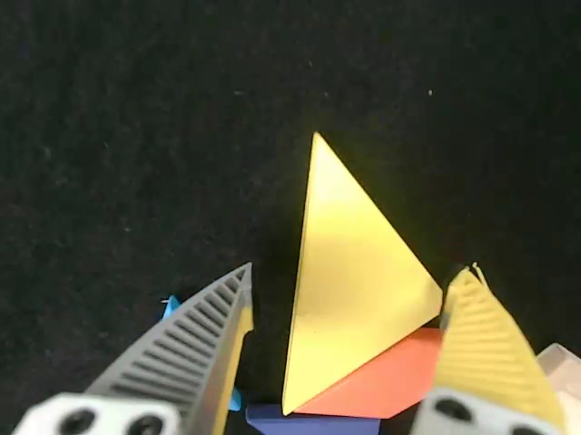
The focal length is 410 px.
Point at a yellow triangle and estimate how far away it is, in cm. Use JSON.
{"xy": [366, 292], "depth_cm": 11.7}
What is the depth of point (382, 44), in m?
0.10
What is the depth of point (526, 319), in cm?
13.2
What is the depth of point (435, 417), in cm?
7.1
